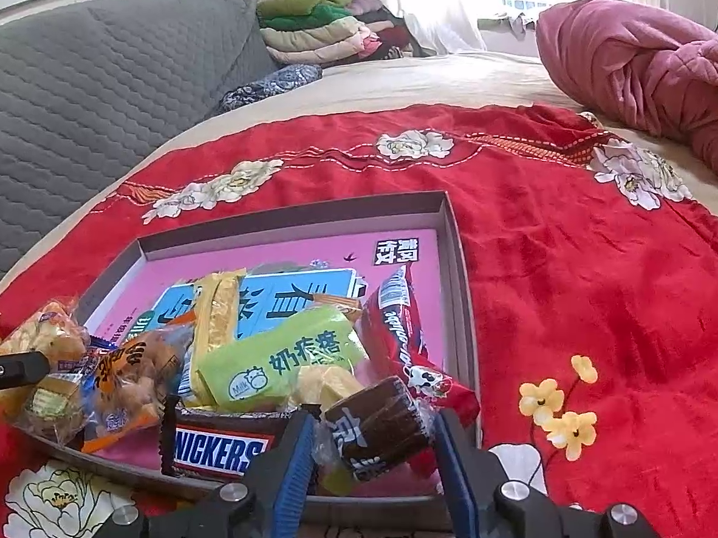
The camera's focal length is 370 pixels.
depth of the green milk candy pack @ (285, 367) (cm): 16.2
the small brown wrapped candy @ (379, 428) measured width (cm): 3.1
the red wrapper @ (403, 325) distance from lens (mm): 169
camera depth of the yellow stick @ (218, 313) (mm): 195
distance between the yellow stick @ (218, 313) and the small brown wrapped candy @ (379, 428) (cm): 12.9
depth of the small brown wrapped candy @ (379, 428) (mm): 110
